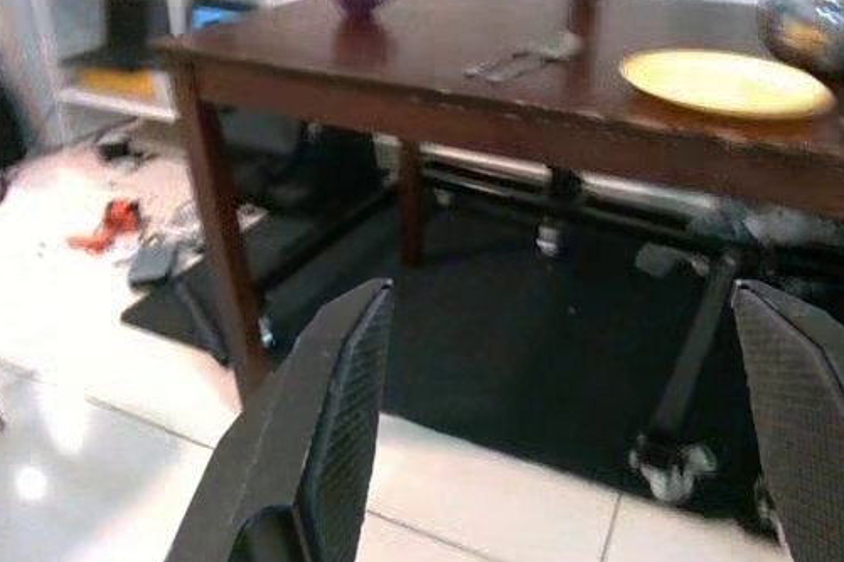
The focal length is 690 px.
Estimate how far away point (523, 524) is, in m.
0.94
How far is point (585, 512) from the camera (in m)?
0.96
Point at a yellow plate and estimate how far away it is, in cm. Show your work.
Position in the image: (721, 83)
Edge pixels: (620, 65), (834, 102)
Size in the image = √((834 − 620)² + (102 − 65)²) = 217 px
True size ≈ 20.9 cm
Depth = focal length × true size / size in the image = 690 × 20.9 / 217 = 66.5 cm
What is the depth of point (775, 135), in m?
0.59
